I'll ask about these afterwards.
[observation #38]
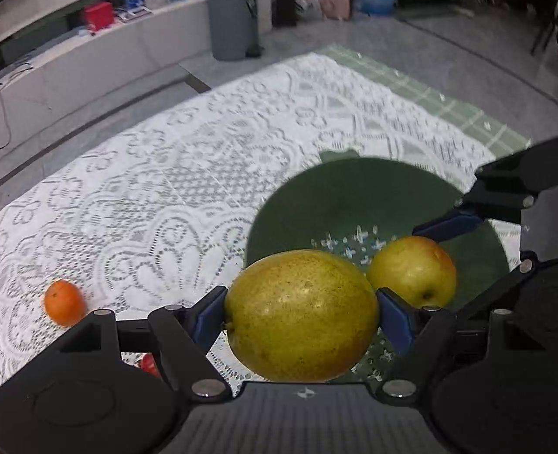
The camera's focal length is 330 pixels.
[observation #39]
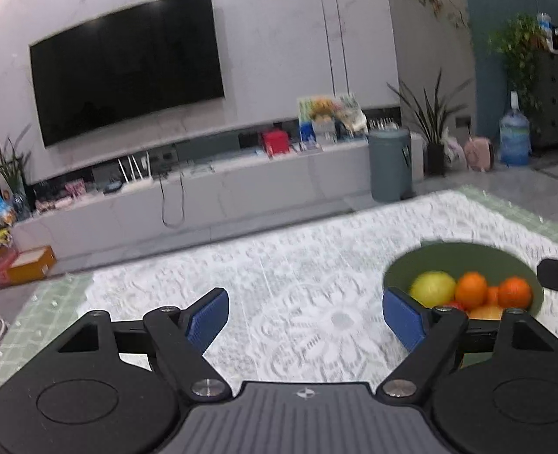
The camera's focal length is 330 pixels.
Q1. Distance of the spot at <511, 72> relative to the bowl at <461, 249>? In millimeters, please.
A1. 2691 millimeters

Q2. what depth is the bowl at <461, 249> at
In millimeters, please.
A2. 387 millimeters

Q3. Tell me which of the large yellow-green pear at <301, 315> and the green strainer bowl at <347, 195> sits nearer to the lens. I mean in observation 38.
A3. the large yellow-green pear

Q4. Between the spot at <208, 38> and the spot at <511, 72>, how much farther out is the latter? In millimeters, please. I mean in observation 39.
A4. 371 millimeters

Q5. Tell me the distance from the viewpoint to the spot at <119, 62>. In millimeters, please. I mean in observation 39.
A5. 1561 millimeters

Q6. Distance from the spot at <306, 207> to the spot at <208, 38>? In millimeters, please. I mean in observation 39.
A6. 1162 millimeters

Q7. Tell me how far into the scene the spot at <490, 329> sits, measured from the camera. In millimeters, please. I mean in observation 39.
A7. 81 millimeters

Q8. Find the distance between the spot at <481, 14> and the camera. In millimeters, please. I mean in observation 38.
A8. 2402 millimeters

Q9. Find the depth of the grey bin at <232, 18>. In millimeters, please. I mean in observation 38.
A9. 1286 millimeters

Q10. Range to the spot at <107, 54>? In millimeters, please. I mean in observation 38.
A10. 1221 millimeters

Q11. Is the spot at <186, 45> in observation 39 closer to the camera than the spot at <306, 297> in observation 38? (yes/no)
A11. no

